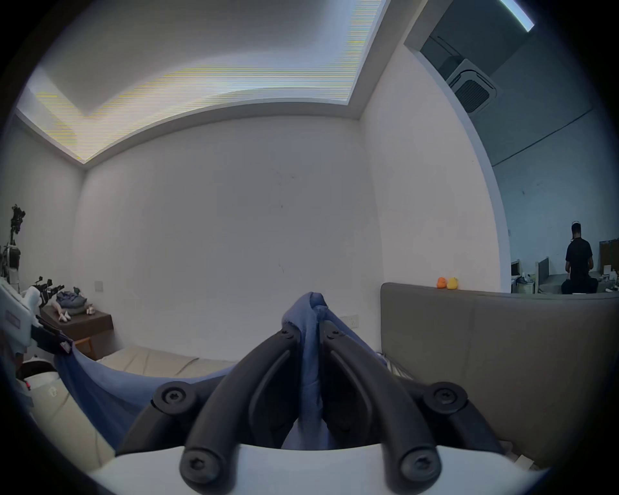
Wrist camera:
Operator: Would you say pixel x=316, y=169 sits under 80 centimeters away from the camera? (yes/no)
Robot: no
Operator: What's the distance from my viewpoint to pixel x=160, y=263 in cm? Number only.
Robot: 102.2
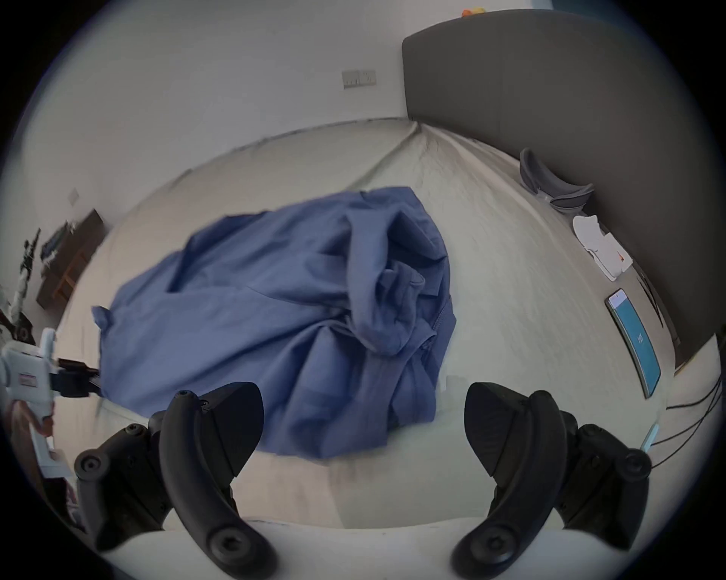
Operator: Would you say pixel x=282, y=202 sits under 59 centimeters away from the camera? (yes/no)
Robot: yes
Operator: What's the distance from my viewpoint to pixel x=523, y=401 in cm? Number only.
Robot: 6.6
